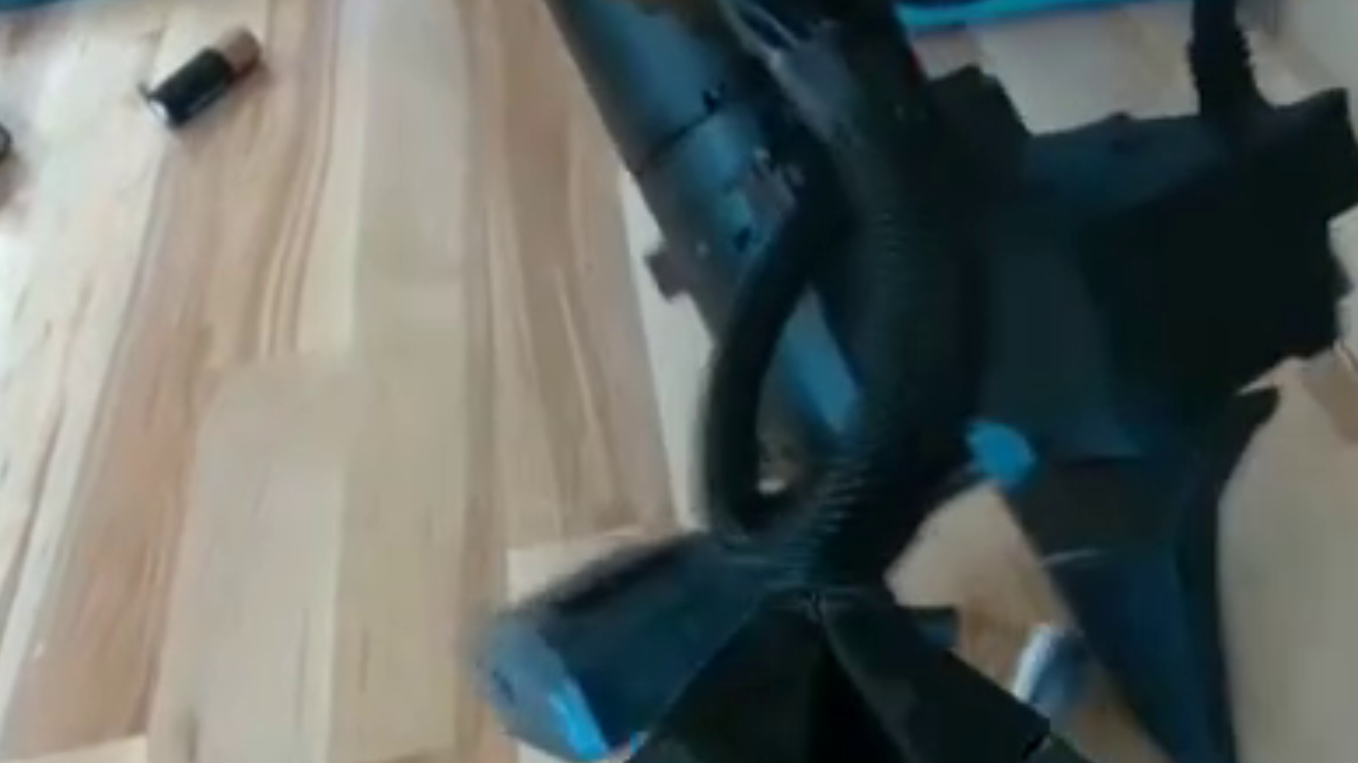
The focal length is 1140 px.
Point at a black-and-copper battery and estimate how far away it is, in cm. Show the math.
Pixel: (229, 57)
Edge pixels: (156, 112), (257, 43)
Apparent span = sqrt((257 - 156)**2 + (112 - 43)**2) = 122 px
True span ~ 4.8 cm
Distance from the camera = focal length * true span / apparent span = 1140 * 4.8 / 122 = 44.9 cm
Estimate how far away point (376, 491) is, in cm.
30.3
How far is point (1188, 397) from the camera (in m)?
0.156
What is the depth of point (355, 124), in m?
0.411
